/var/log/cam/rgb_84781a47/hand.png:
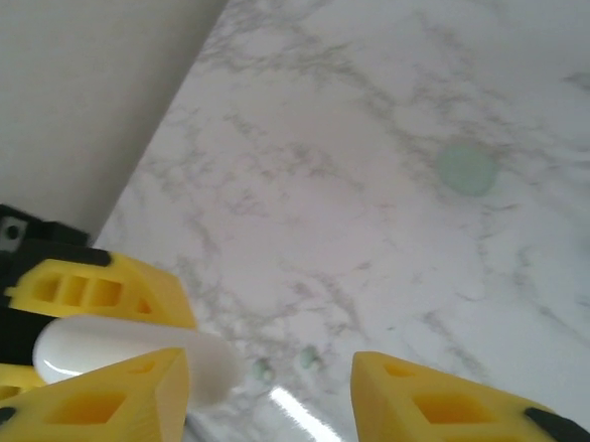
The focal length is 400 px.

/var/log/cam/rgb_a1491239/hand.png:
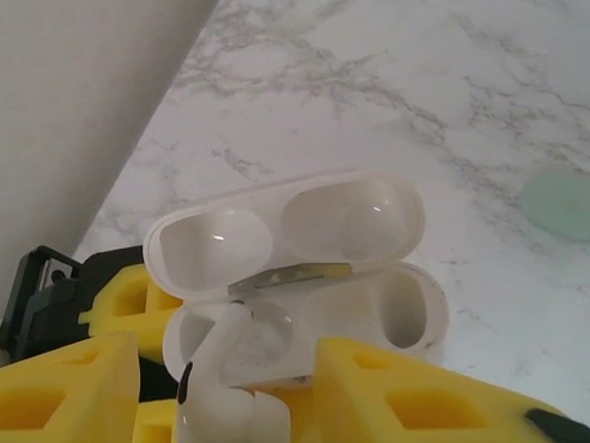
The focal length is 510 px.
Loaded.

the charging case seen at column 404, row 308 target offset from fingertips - 0.036 meters right, then 0.001 meters up, then 0.011 meters forward
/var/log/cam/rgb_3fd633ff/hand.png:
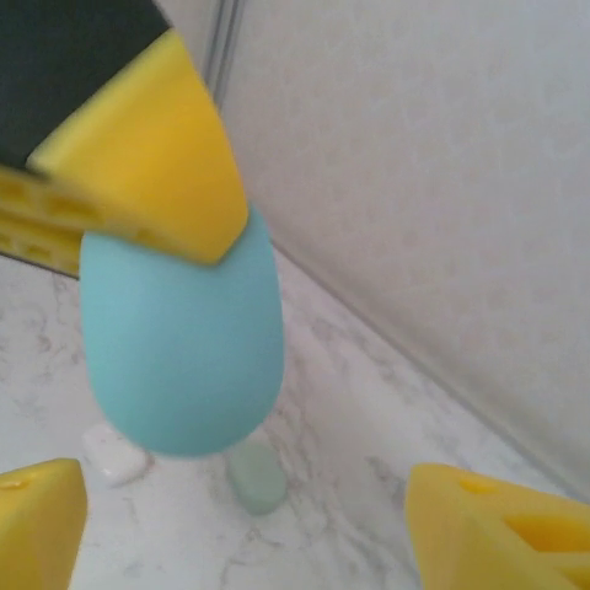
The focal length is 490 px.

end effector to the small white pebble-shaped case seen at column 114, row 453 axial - 0.229 meters
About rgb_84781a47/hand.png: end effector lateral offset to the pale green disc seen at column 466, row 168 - 0.201 meters right
